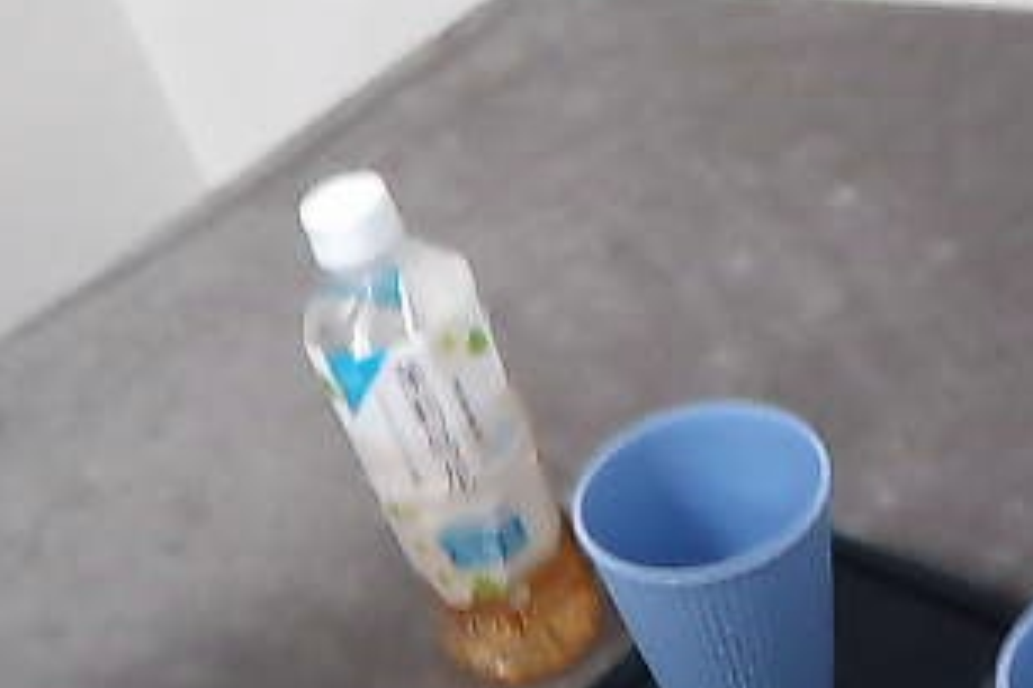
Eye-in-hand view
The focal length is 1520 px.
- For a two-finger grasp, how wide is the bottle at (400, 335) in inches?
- 2.3 in
